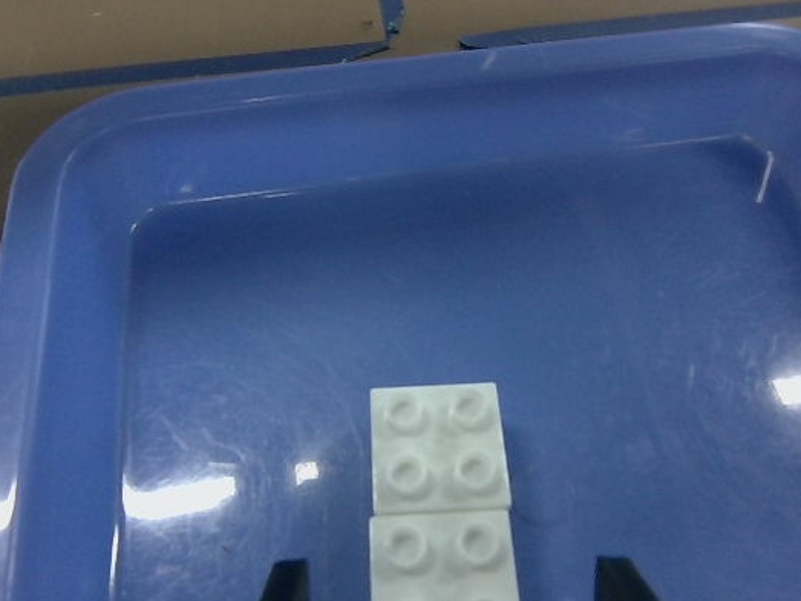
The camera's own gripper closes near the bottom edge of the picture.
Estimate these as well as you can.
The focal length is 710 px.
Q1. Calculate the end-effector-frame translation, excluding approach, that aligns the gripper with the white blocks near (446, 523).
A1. Left: 0.1 centimetres, then up: 1.5 centimetres

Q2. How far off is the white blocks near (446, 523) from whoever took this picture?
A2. 16.3 centimetres

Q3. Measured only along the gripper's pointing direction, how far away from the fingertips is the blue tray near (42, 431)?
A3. 1.2 centimetres

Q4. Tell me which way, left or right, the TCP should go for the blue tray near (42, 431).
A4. Left

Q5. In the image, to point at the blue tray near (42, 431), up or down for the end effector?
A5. Up

